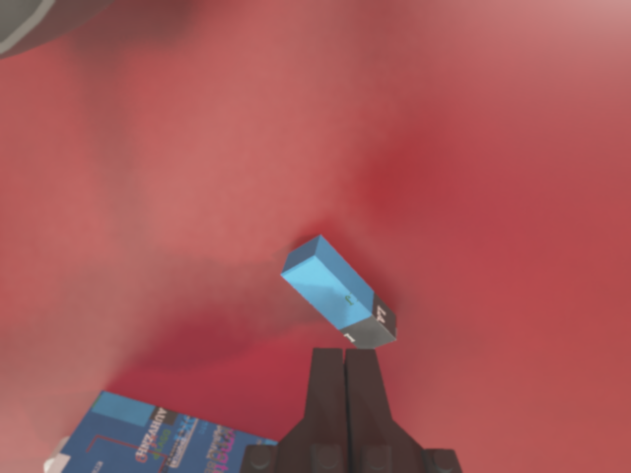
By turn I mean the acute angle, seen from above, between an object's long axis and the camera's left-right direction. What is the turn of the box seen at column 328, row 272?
approx. 49°
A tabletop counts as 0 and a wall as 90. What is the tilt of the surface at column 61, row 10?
approx. 89°
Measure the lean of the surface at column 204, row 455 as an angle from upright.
approx. 0°
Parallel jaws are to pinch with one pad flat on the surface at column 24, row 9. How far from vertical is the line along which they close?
approx. 65°
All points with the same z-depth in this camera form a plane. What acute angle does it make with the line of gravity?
approx. 53°
